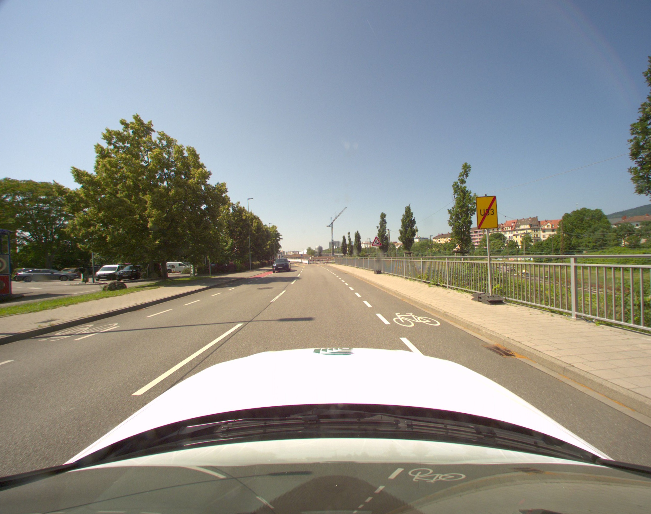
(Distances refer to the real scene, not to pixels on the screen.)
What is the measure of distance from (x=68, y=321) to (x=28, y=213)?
48890mm

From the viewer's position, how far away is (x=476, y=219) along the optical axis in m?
6.76

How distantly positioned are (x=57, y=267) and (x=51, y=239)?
4795 mm

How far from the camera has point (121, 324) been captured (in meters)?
6.37

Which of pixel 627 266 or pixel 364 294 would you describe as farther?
pixel 364 294

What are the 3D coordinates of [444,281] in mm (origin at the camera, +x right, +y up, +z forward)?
(4879, -1080, 10339)

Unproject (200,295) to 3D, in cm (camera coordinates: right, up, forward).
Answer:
(-606, -185, 1134)

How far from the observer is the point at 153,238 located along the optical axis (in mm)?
14896

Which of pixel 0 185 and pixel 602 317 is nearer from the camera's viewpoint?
pixel 602 317

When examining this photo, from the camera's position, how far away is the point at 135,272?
2742 centimetres

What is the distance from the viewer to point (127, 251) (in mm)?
14915

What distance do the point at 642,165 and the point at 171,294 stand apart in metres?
15.1

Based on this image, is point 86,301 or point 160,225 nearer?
point 86,301

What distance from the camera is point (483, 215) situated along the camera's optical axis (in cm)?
675

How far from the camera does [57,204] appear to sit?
1484 inches

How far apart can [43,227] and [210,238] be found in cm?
4215

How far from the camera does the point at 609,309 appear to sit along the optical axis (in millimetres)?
5083

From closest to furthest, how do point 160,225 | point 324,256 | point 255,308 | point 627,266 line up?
point 627,266 → point 255,308 → point 160,225 → point 324,256

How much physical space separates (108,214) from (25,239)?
133 feet

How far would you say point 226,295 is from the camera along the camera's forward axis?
437 inches

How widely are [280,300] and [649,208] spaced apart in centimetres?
943

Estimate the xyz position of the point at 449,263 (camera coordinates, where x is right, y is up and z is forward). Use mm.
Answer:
(4792, -298, 9765)

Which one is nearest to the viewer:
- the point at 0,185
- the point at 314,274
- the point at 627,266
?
the point at 627,266
